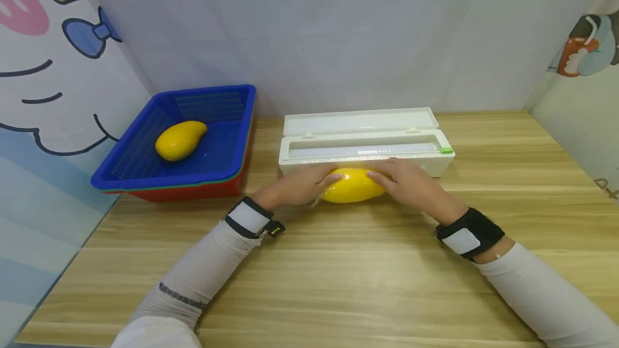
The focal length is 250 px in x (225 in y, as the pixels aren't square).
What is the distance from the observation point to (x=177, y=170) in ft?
1.884

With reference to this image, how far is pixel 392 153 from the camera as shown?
0.489 m

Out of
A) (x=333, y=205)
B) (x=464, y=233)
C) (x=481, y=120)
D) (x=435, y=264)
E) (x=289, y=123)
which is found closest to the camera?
(x=464, y=233)

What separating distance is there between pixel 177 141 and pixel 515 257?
660 millimetres

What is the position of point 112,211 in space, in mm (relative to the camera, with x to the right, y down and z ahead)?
(-427, 86, 523)

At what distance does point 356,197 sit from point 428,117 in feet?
0.914

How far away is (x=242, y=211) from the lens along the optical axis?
1.213ft

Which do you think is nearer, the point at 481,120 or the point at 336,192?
the point at 336,192

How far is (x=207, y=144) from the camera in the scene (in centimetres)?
64.8

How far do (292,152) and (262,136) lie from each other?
174mm

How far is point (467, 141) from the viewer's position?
0.601m

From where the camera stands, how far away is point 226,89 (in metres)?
0.645

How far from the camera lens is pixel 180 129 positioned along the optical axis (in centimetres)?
60.0

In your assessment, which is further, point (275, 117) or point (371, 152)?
point (275, 117)

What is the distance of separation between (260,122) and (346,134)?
291 millimetres

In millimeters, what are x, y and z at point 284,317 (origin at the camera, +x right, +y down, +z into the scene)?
(-43, 233, 363)

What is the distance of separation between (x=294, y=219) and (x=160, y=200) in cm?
28.9

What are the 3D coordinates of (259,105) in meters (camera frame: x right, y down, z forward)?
(-0.154, -0.218, 0.694)

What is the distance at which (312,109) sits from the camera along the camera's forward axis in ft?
2.294

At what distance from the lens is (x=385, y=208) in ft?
1.585

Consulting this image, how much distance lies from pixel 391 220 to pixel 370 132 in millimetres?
209

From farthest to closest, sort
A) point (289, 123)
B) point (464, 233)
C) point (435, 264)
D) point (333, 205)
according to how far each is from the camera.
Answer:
1. point (289, 123)
2. point (333, 205)
3. point (435, 264)
4. point (464, 233)

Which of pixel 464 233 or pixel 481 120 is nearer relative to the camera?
pixel 464 233
